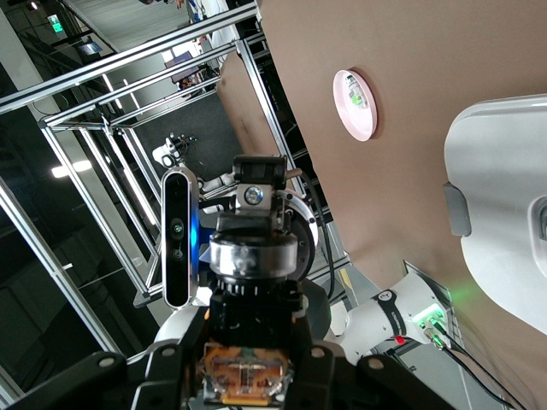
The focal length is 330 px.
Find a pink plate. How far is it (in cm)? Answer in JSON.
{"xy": [354, 100], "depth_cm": 81.2}
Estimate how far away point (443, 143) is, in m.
0.594
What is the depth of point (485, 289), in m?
0.390
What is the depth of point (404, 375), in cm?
10.4
